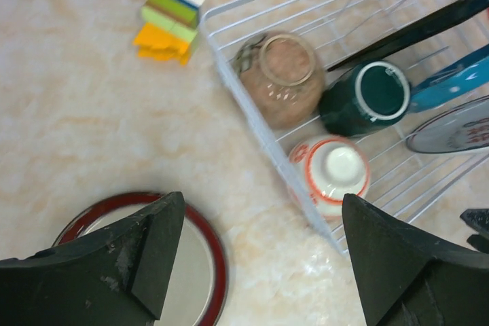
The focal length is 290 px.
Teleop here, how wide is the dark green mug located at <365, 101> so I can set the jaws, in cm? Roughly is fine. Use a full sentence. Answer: The real-world width of the dark green mug located at <365, 101> is close to 8 centimetres.
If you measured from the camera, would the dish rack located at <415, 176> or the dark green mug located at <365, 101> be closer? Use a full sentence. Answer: Between the dish rack located at <415, 176> and the dark green mug located at <365, 101>, the one more in the foreground is the dark green mug.
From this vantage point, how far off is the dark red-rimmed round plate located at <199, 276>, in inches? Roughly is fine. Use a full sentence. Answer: From the viewpoint of this photo, the dark red-rimmed round plate located at <199, 276> is 14 inches away.
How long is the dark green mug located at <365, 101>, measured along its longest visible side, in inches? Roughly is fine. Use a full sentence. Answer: Based on the photo, the length of the dark green mug located at <365, 101> is estimated at 4 inches.
